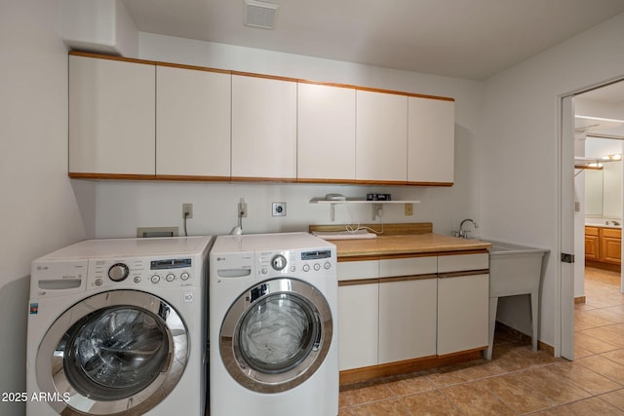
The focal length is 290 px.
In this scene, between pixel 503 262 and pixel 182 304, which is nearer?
pixel 182 304

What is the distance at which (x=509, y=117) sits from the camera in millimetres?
2727

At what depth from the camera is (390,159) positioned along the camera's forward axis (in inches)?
92.6

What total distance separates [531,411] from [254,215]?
7.21 ft

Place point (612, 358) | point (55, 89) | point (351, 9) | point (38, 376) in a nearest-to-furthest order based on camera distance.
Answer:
point (38, 376) < point (55, 89) < point (351, 9) < point (612, 358)

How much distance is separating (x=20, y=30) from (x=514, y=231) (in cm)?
364

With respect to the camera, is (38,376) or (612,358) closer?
(38,376)

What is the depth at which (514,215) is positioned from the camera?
2.68 metres

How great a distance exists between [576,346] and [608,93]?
264 cm

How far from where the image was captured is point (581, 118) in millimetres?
3215

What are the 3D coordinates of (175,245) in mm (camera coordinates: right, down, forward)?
(-786, 214, 1656)

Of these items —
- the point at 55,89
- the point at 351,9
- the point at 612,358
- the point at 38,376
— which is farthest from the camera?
the point at 612,358

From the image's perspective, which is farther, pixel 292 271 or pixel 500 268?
pixel 500 268

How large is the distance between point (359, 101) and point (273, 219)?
117 cm

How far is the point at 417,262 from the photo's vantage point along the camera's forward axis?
203 centimetres

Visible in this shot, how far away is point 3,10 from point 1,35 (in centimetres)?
11

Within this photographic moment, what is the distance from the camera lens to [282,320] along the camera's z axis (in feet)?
5.16

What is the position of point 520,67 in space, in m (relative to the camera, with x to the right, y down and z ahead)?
(1.90, -1.28, 2.61)

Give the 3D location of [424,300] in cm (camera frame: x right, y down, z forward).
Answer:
(81, 66, 205)

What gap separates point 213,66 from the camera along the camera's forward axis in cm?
228

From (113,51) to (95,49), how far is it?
0.10 meters

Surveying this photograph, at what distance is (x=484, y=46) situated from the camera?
7.66 feet

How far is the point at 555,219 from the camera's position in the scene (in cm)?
231
